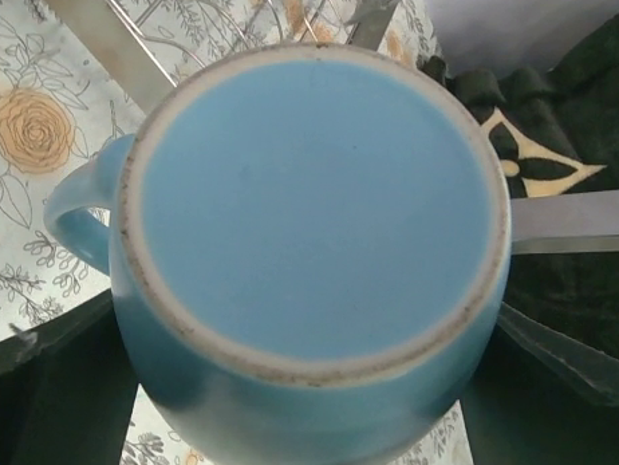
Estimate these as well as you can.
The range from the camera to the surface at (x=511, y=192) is 21.0 in.
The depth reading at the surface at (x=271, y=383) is 2.8 in.
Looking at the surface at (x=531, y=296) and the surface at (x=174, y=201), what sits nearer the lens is the surface at (x=174, y=201).
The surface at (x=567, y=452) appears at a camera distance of 3.1 in.
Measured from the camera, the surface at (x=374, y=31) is 14.6 in away.
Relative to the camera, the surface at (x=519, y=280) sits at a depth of 22.4 in.
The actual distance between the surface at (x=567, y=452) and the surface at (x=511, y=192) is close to 19.4 in.
